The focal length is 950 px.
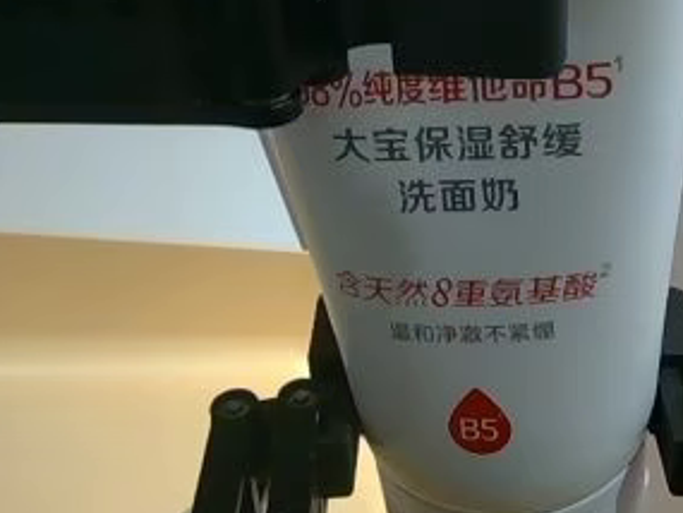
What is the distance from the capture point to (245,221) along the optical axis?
626 millimetres

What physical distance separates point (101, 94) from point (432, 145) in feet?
0.14

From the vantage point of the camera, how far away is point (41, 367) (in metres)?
0.48

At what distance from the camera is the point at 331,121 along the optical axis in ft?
0.40

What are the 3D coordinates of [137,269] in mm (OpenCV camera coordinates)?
(-96, 5, 468)

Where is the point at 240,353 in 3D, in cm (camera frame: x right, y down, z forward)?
(-5.4, 5.2, 53.8)

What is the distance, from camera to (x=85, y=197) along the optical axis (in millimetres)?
577

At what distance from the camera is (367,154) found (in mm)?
122

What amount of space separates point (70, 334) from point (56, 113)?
1.309ft

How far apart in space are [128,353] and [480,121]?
0.41 meters

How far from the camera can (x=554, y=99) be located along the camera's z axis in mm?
111

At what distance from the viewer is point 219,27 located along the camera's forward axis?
9.0cm

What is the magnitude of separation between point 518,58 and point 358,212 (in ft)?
0.13

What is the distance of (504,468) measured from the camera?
0.14m

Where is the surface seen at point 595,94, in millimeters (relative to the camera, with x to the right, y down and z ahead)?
(31, -19, 110)

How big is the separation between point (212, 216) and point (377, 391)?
48.0 centimetres

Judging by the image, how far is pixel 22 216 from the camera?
0.55m
